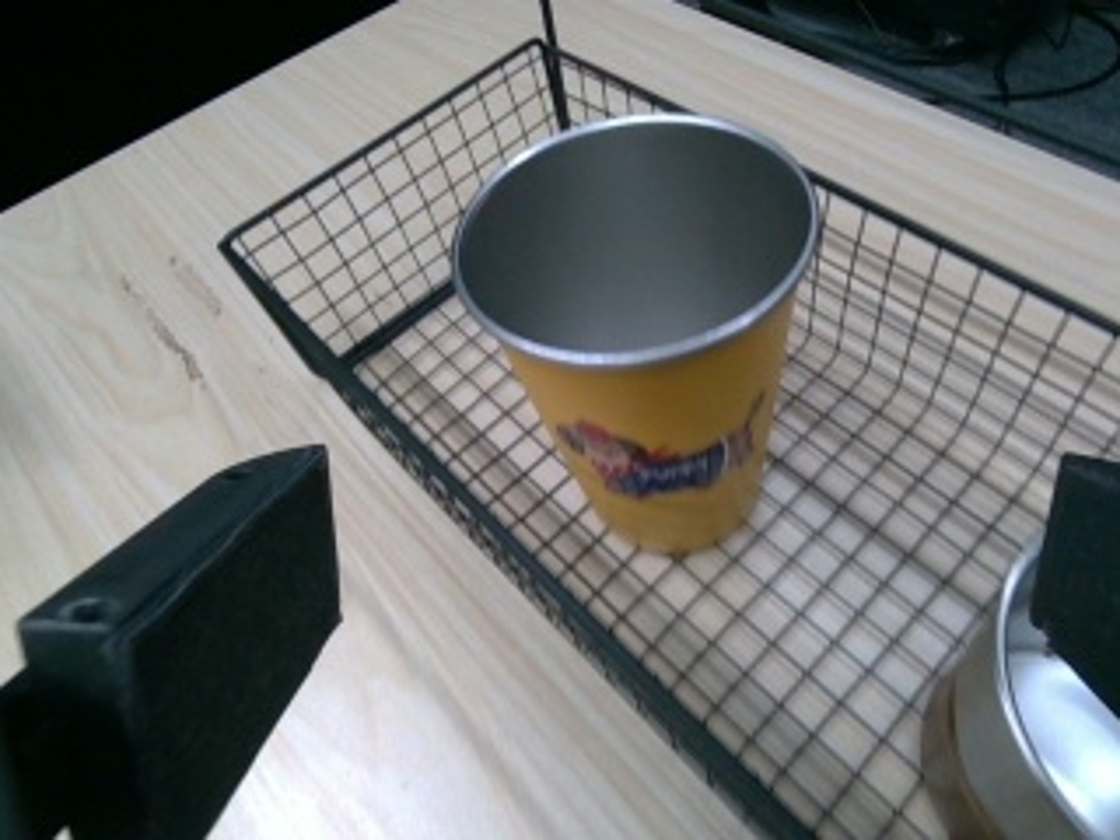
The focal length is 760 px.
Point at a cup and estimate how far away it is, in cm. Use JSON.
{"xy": [638, 232], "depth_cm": 22.2}
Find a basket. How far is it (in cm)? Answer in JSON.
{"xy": [775, 638], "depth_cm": 22.9}
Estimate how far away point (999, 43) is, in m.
1.42
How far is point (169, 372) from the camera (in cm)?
32.8
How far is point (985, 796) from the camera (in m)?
0.15
